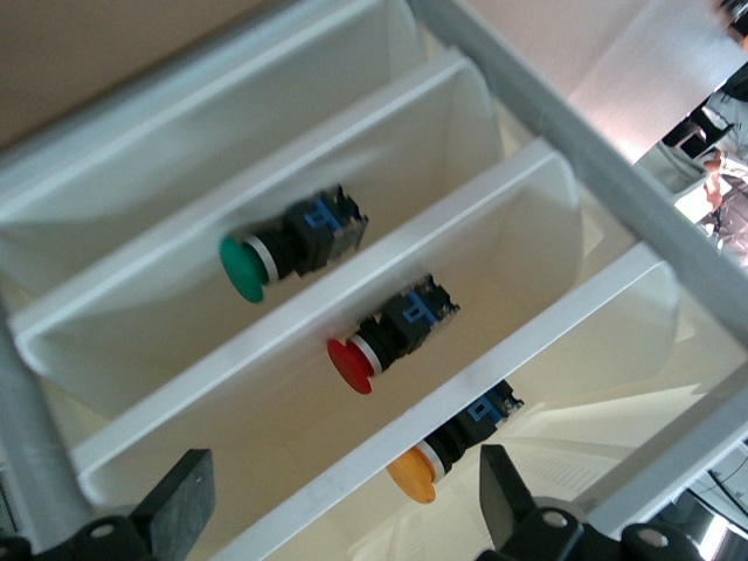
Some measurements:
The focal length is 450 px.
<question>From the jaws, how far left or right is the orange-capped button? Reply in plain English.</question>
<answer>Just about 28 mm to the right.</answer>
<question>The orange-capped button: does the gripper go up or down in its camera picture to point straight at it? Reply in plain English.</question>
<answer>I'd say down.</answer>
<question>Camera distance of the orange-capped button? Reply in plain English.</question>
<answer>235 mm.</answer>
